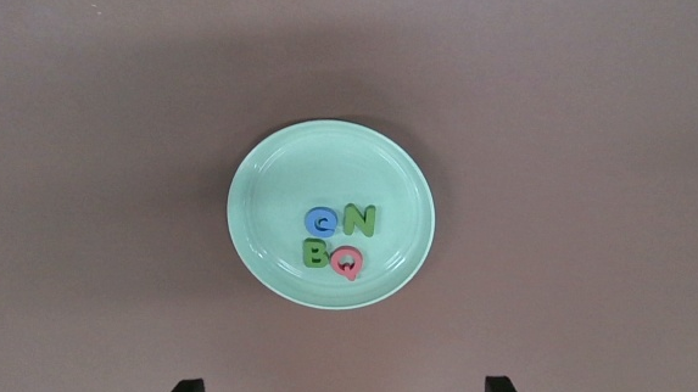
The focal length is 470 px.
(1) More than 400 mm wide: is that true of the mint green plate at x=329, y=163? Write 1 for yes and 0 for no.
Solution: 0
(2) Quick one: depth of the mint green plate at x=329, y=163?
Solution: 452 mm
